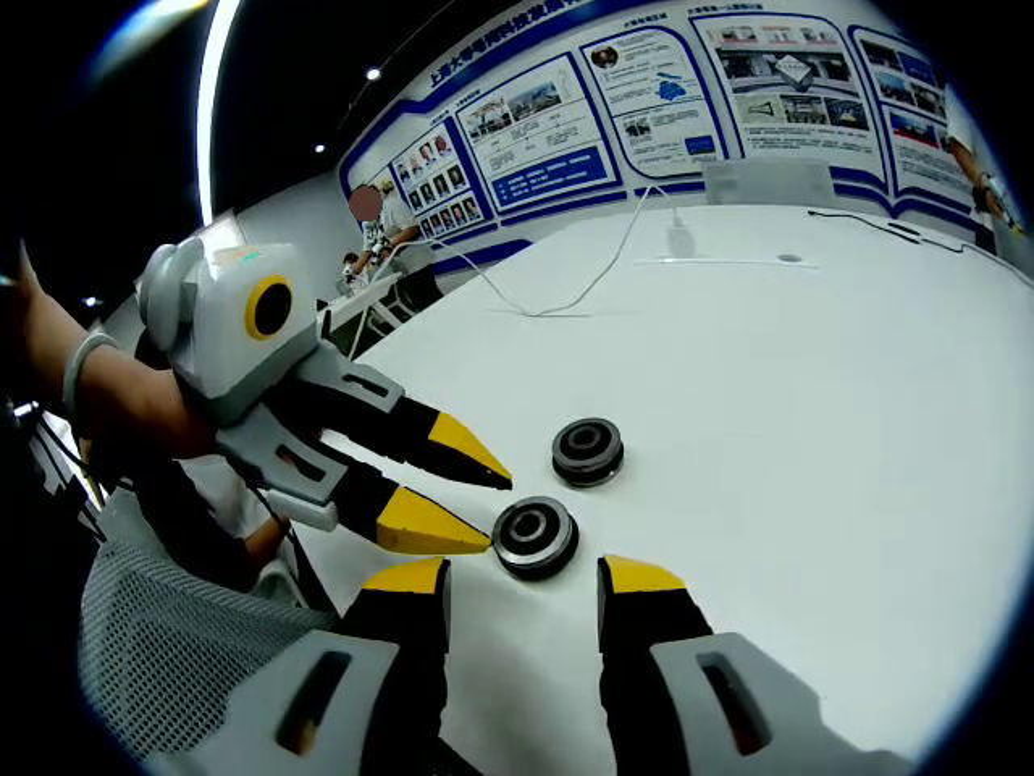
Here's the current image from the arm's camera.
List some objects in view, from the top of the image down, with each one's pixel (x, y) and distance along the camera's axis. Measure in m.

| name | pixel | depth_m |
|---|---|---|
| blue white poster board | [537, 134] | 1.917 |
| black metal bearing | [587, 453] | 0.192 |
| black metal bearing | [533, 539] | 0.154 |

